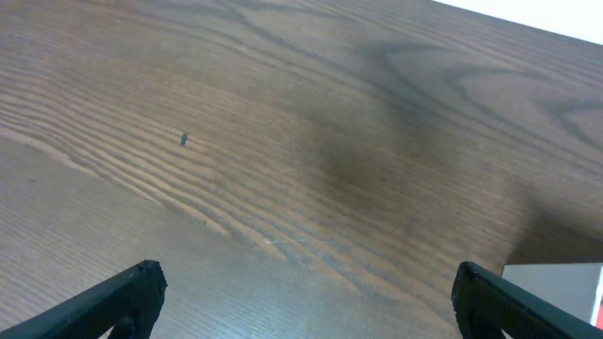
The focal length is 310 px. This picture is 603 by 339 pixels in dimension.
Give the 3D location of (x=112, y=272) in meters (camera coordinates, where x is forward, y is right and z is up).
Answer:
(0.291, -0.184, -0.098)

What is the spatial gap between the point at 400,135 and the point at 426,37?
0.430 ft

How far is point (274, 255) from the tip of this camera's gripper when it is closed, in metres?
0.20

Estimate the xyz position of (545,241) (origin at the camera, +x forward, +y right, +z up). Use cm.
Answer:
(28.0, 22.3, -6.6)

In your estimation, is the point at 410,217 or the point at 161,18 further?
the point at 161,18

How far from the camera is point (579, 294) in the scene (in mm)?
199

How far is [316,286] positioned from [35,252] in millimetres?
280

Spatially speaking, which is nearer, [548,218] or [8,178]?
[548,218]

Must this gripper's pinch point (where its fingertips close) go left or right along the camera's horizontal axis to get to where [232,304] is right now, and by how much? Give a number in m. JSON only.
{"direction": "left", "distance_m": 0.064}

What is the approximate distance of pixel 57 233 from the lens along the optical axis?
306 millimetres

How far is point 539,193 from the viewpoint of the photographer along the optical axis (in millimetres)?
294

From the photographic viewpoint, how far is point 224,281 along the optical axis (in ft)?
0.93

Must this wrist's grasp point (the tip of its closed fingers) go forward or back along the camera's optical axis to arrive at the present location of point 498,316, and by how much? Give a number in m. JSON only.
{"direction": "back", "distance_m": 0.020}

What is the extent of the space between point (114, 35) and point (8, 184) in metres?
0.21

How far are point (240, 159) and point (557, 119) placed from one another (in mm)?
334

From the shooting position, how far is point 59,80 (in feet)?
1.20

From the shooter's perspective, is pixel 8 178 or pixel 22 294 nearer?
pixel 22 294

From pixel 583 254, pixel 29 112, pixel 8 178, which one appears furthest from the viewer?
pixel 29 112

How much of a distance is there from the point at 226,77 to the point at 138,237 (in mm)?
196

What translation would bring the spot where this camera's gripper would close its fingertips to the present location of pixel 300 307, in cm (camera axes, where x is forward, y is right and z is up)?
(17.8, -0.2, -8.9)

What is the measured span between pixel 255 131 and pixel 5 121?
0.964 feet

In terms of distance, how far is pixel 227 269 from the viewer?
0.940 feet

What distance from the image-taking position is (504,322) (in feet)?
0.24

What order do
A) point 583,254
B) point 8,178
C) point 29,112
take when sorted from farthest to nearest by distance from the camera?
point 29,112, point 8,178, point 583,254

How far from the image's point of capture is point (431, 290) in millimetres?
272

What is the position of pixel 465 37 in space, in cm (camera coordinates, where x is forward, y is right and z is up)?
(35.3, 18.9, 15.5)

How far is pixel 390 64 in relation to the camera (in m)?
0.35
